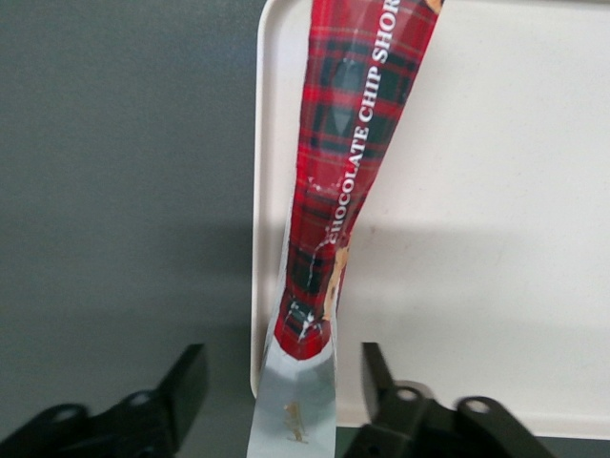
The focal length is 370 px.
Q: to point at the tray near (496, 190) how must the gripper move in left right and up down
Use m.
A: 0.12 m right / 0.07 m up
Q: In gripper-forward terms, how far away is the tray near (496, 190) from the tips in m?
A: 0.06 m
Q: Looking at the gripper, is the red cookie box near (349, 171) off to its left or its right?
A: right
